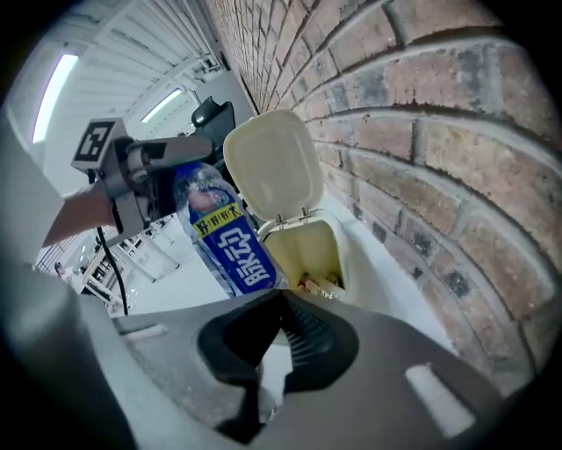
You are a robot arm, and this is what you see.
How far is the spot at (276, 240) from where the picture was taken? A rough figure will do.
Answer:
36 cm
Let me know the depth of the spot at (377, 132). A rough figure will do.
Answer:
13 cm
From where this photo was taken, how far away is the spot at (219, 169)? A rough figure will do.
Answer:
93 cm
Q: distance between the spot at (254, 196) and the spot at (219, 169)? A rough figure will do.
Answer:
83 cm
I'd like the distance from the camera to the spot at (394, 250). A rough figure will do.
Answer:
20 cm
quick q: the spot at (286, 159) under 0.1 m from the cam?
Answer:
no
